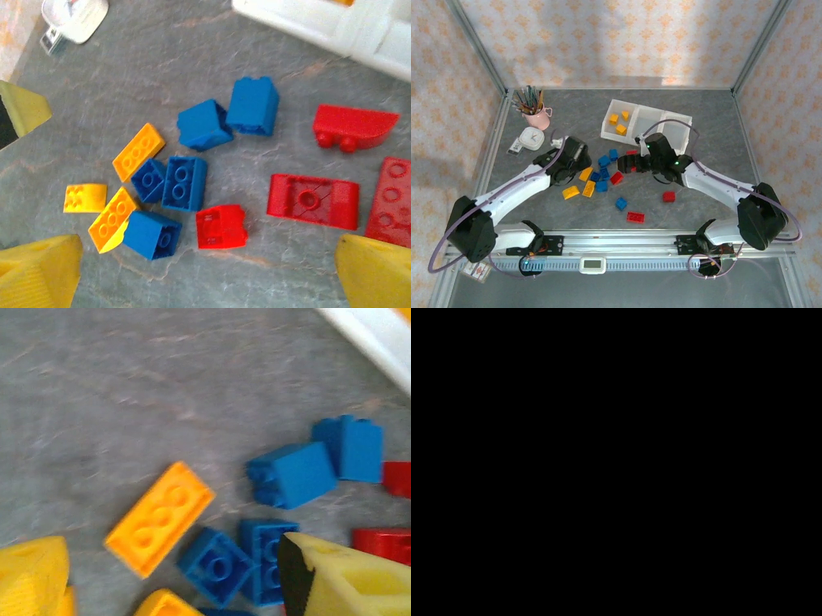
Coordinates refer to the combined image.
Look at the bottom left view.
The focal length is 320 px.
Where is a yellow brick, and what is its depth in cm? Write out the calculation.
Pixel: (159, 517)
Edges: (123, 560), (197, 476)
Size in the image = √((197 - 123)² + (560 - 476)²) = 112 px
Physical size ≈ 6.4 cm
Distance from the camera = focal length · physical size / size in the image = 320 · 6.4 / 112 = 18.3 cm
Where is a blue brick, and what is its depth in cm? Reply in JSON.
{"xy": [214, 562], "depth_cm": 19.1}
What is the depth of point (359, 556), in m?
0.074
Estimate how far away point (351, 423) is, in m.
0.209
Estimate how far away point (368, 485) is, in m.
0.247
